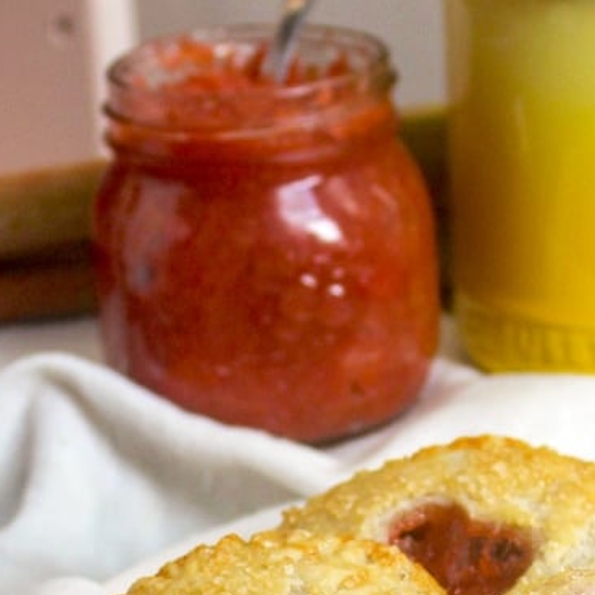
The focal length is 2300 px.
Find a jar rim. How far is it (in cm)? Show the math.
Position in the image: (247, 94)
Opposite edges: (108, 87), (389, 65)
Apparent size = √((389 - 108)² + (87 - 65)²) = 282 px
Physical size ≈ 6.5 cm
Distance = focal length × physical size / apparent size = 2300 × 6.5 / 282 = 53.0 cm
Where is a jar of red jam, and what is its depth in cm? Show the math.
Position in the image: (265, 233)
Opposite edges: (207, 33), (326, 439)
Apparent size = √((326 - 207)² + (439 - 33)²) = 423 px
Physical size ≈ 9.6 cm
Distance = focal length × physical size / apparent size = 2300 × 9.6 / 423 = 52.2 cm
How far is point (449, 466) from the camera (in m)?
0.449
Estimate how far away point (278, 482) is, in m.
0.500
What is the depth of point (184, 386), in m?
0.525
